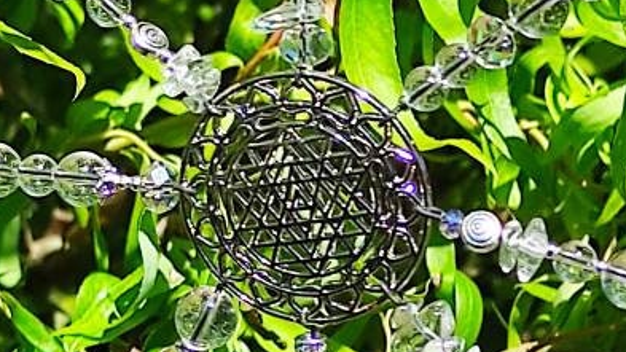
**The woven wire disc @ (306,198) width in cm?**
roughly 5.0 centimetres

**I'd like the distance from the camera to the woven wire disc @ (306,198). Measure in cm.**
roughly 51.8 centimetres

